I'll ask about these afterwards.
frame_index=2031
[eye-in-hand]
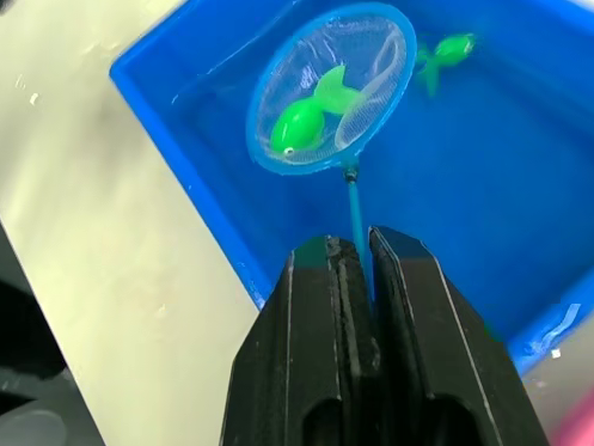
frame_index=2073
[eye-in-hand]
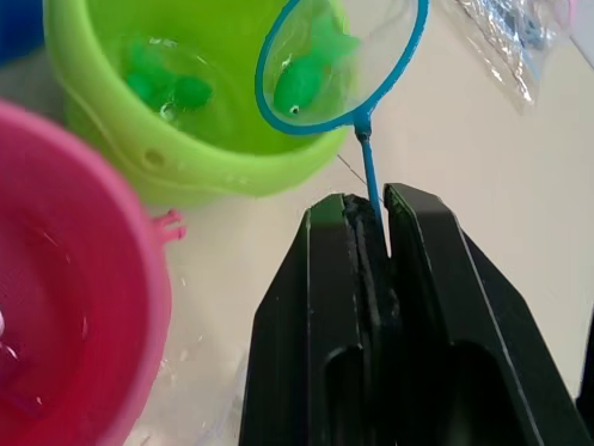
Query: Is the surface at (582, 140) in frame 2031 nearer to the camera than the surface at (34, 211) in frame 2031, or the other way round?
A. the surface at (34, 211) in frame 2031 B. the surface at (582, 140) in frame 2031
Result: B
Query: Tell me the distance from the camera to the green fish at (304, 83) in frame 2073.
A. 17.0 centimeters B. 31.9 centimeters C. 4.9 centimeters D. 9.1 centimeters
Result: A
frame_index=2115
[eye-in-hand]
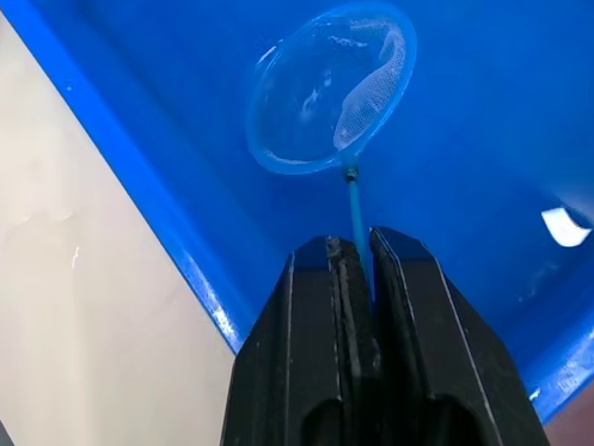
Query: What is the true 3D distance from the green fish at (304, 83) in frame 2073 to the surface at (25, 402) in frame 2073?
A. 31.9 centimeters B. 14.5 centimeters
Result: B
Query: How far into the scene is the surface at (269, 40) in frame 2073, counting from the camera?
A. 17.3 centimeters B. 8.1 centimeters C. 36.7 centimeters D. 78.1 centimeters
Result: A
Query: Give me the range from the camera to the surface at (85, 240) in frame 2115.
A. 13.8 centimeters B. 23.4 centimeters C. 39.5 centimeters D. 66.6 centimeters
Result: B
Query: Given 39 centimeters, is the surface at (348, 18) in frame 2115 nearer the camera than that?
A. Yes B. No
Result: A
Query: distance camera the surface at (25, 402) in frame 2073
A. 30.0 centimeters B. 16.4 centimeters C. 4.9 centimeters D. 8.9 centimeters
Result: B
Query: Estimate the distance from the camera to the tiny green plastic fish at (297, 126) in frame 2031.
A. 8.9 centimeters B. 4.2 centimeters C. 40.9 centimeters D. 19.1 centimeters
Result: D
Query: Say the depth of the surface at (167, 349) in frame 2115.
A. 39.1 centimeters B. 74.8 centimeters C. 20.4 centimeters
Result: C
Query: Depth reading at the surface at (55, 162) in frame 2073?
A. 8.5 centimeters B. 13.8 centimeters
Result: B
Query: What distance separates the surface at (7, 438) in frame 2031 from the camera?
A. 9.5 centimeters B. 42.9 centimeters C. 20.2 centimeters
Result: B
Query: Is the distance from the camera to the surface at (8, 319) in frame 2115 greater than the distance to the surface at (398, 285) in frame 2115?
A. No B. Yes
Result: B
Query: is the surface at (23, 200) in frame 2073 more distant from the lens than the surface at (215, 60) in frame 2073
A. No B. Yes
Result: A
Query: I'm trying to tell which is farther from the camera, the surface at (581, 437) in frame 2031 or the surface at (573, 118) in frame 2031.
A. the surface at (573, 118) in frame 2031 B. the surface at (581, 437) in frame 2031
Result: A
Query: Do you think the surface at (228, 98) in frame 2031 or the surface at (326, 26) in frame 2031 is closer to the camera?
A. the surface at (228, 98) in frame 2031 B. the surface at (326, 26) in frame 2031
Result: B
